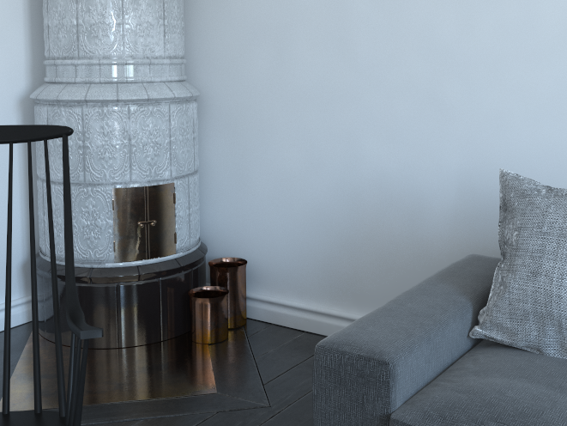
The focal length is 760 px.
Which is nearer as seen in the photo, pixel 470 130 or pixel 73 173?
pixel 470 130

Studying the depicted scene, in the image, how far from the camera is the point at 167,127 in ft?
10.4

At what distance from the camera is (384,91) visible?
2.96 m

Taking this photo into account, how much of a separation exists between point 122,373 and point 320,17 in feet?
5.27

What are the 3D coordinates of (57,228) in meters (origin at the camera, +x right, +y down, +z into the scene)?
(-0.94, 0.06, 3.19)

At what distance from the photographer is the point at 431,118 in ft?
9.41

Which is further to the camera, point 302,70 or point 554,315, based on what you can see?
point 302,70

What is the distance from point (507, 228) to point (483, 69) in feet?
2.55

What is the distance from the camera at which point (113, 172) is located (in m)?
3.09

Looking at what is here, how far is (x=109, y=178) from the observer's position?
122 inches

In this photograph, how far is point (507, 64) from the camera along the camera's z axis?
2658 mm

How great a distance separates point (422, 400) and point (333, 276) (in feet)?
4.68

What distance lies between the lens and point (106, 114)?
3.04m

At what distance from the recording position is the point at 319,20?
3076 millimetres

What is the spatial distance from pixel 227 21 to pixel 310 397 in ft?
5.45

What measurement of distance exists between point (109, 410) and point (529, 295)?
147 centimetres

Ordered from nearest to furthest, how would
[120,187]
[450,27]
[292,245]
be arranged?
[450,27], [120,187], [292,245]

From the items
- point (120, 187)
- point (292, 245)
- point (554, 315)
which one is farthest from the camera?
point (292, 245)

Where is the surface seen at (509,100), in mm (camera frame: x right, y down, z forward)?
(814, -406, 2678)

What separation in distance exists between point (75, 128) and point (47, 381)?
38.3 inches

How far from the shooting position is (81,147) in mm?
3075

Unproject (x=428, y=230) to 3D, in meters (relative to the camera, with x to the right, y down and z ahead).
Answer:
(0.57, 0.07, 2.96)

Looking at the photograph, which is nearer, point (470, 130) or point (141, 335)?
point (470, 130)
